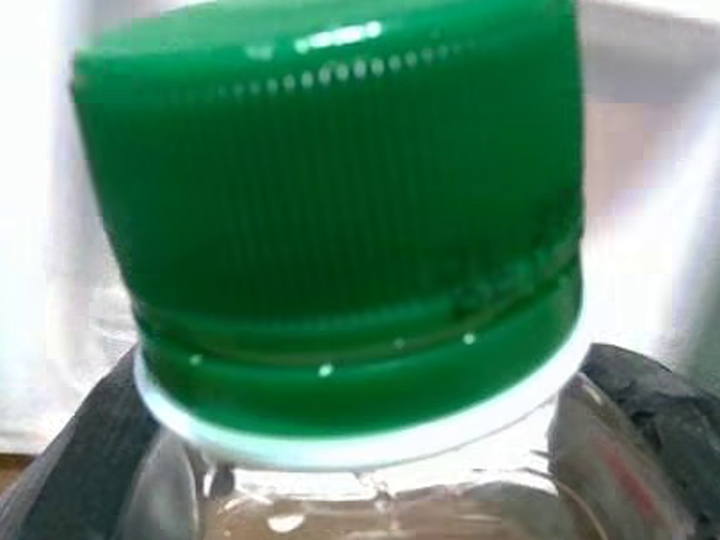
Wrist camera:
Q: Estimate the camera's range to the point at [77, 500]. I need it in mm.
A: 61 mm
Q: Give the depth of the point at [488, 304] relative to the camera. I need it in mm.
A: 62 mm
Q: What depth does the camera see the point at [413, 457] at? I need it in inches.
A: 2.6 in
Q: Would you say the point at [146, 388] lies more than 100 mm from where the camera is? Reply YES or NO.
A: NO
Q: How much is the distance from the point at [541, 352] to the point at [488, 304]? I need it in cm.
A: 1.0 cm
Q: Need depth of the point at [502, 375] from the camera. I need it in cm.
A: 6.6 cm
